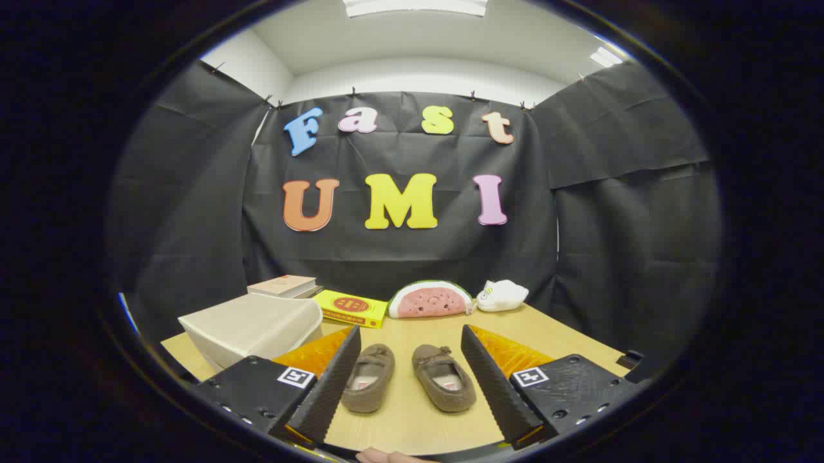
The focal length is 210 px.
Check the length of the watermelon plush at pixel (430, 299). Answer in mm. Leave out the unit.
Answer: 279
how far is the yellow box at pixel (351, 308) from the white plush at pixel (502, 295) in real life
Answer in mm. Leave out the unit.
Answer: 529
